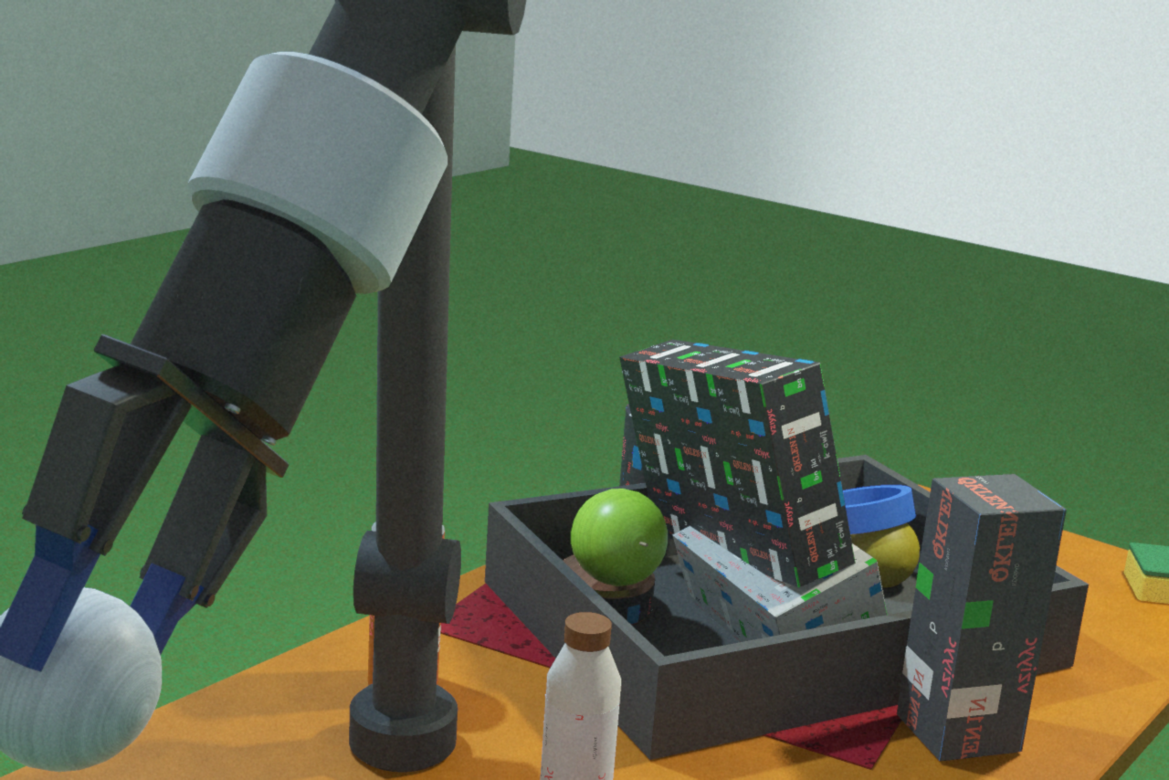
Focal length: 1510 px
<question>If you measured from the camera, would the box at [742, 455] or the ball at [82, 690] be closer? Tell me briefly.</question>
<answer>the ball</answer>
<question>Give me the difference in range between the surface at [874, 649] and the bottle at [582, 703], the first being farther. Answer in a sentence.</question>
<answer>Depth difference is 6.6 inches.</answer>
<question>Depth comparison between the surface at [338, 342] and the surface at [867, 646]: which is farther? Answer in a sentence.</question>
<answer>My answer is the surface at [338, 342].</answer>
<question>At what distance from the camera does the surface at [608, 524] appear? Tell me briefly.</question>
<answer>Close to 46.8 inches.</answer>
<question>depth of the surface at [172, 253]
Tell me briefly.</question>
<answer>194.2 inches or so.</answer>
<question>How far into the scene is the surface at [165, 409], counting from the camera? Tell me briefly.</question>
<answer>Maybe 18.2 inches.</answer>
